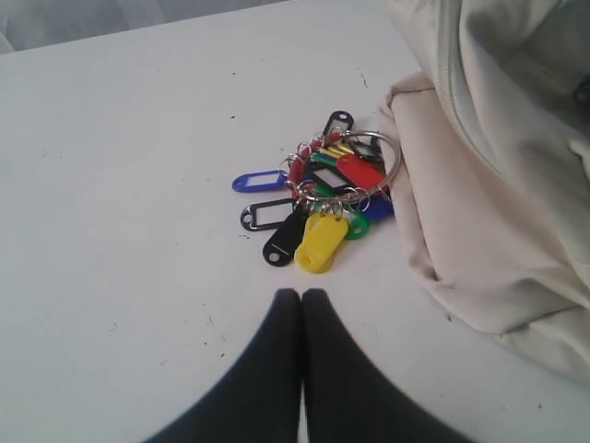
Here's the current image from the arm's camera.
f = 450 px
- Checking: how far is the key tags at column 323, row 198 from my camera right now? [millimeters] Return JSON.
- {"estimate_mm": 315}
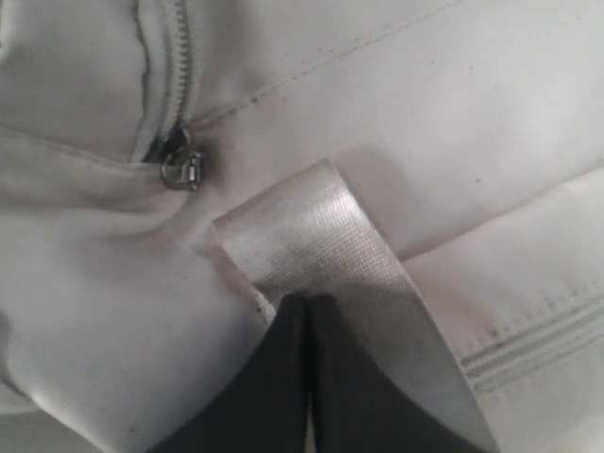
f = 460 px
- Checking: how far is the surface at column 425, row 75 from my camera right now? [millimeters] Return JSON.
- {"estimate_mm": 136}
